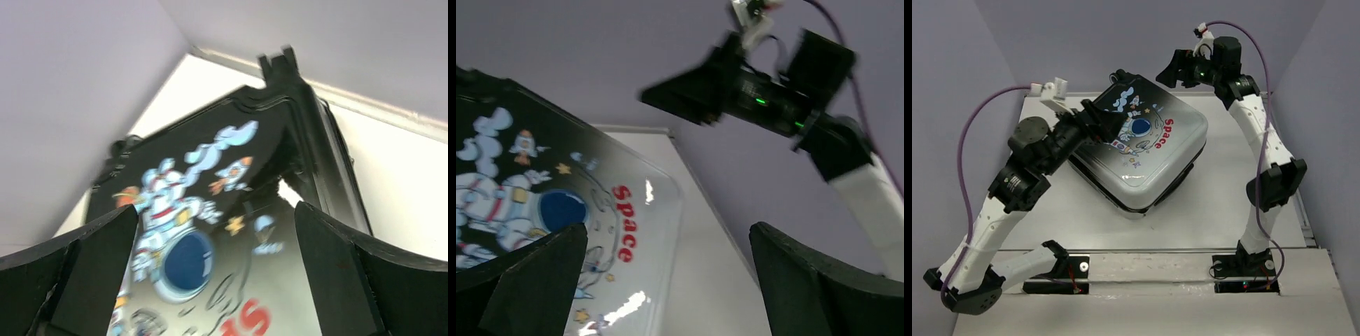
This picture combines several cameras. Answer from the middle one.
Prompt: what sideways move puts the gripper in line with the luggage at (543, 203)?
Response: 15.7 centimeters left or so.

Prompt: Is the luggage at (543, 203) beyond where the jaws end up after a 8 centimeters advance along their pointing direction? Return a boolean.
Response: True

